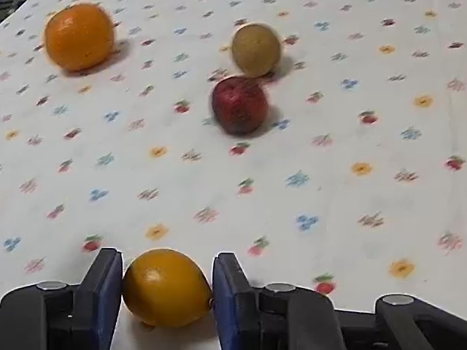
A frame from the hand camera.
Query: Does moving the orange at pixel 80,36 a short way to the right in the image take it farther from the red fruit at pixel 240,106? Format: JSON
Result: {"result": "no"}
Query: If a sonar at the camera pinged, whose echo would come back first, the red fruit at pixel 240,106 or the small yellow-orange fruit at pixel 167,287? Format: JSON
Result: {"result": "the small yellow-orange fruit"}
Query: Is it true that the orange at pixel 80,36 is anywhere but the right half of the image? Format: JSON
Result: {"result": "yes"}
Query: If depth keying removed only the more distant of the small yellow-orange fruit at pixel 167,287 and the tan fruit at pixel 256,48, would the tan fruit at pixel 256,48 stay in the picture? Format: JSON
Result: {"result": "no"}
